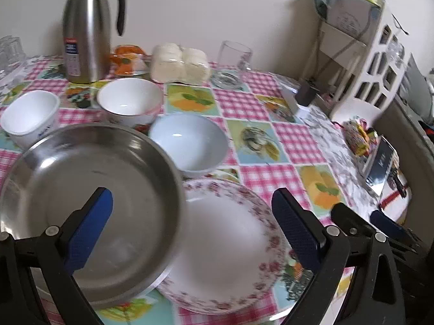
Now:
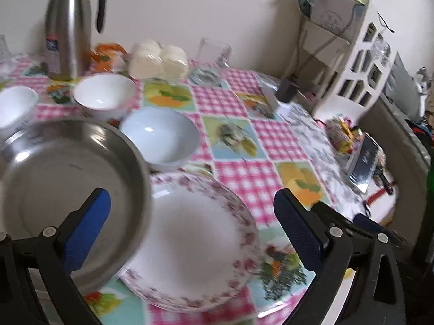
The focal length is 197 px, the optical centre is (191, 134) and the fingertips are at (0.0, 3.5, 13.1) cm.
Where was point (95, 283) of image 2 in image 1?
[130, 292]
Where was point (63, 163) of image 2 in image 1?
[88, 170]
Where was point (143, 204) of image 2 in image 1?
[178, 211]
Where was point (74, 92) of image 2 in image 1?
[98, 97]
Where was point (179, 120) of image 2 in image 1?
[205, 125]
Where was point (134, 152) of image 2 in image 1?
[166, 158]
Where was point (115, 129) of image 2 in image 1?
[143, 136]
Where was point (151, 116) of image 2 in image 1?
[178, 122]
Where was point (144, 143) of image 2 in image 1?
[173, 149]
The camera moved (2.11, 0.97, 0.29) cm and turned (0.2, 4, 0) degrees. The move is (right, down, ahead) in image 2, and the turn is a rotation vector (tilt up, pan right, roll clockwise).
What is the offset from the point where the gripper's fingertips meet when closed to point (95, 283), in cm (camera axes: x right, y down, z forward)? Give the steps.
Match in image 1: (130, 292)
Lens distortion: too large to triangulate
Depth: about 11.4 cm
Right of the camera: about -8.0 cm
Down from the camera: about 12.4 cm
Offset = (right, down, depth) - fingertips = (-8.0, 12.4, 11.4) - (0.0, 3.5, 13.1) = (-8.0, 8.9, -1.7) cm
Between the fingers? no
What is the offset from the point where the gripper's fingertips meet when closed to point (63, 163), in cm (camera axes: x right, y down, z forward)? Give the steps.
Match in image 1: (88, 170)
Lens distortion: too large to triangulate
Depth: about 22.2 cm
Right of the camera: about -17.1 cm
Down from the camera: about 4.0 cm
Offset = (right, down, depth) - fingertips = (-17.1, 4.0, 22.2) - (0.0, 3.5, 13.1) = (-17.1, 0.5, 9.1) cm
Between the fingers? no
